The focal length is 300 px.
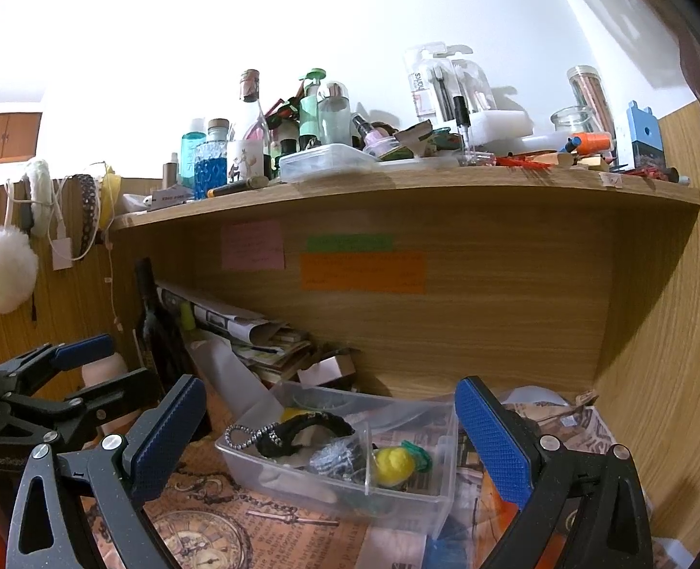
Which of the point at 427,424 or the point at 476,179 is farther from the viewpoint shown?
the point at 427,424

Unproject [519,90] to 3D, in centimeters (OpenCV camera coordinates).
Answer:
(26.8, -30.2, 33.6)

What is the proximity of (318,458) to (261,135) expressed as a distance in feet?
1.183

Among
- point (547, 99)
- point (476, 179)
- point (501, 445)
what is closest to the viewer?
point (501, 445)

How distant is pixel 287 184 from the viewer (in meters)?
0.245

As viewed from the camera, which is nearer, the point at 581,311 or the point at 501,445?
the point at 501,445

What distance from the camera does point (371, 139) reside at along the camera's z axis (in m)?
0.336

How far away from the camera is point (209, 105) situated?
0.526 m

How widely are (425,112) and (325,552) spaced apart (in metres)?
0.535

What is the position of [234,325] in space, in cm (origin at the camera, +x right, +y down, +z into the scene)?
(-17.0, 6.0, 41.3)

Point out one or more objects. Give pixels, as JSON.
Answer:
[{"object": "clear box", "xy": [337, 464]}]

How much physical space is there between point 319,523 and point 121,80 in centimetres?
130.3

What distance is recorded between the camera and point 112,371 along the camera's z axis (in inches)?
12.71

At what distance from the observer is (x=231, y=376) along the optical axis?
16.19 inches

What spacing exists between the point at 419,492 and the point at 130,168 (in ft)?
3.248

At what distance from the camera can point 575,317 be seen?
1.190ft

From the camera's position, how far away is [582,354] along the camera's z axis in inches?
14.37

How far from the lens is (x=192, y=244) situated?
0.573 meters
